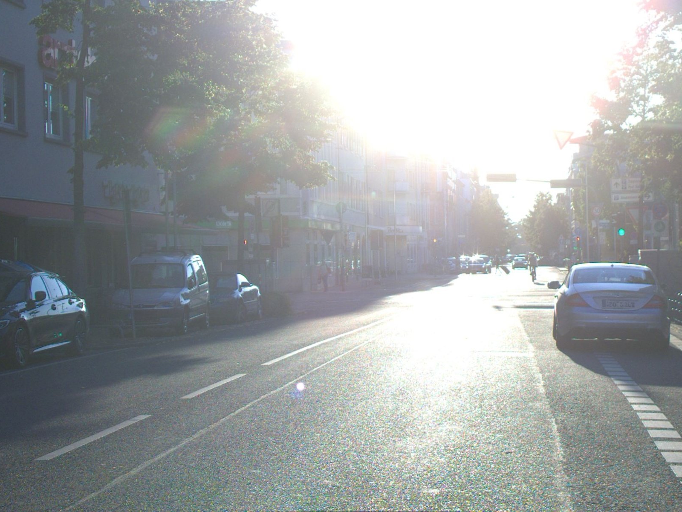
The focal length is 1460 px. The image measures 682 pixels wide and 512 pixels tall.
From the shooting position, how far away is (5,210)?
3191cm

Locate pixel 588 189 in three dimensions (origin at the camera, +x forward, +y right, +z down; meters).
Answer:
(79.77, 13.54, -3.62)

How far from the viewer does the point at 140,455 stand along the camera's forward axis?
40.0ft

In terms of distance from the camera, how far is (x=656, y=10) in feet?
87.5

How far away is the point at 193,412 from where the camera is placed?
15.5m

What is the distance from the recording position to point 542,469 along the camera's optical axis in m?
11.2

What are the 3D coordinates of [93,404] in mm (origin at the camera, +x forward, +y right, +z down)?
(17010, -2875, 1715)

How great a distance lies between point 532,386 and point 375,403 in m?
3.28

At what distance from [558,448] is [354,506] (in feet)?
11.6

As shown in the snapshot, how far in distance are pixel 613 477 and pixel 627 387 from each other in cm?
821

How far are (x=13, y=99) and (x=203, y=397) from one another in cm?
1863

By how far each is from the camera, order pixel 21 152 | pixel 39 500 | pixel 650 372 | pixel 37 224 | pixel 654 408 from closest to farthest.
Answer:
pixel 39 500 → pixel 654 408 → pixel 650 372 → pixel 37 224 → pixel 21 152

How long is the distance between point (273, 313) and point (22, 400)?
2182 cm

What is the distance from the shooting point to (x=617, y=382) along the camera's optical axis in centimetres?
1967

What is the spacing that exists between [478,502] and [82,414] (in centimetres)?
719

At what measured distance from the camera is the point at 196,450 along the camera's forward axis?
12295 millimetres

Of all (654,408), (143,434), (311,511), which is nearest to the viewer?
(311,511)

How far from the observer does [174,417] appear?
49.6 feet

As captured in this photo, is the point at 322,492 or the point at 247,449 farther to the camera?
the point at 247,449

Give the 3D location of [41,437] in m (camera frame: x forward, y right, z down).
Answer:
(13.83, -2.83, 1.70)

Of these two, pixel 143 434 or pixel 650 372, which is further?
pixel 650 372

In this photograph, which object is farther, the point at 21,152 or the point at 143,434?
the point at 21,152

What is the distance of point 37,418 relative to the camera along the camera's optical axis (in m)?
15.6
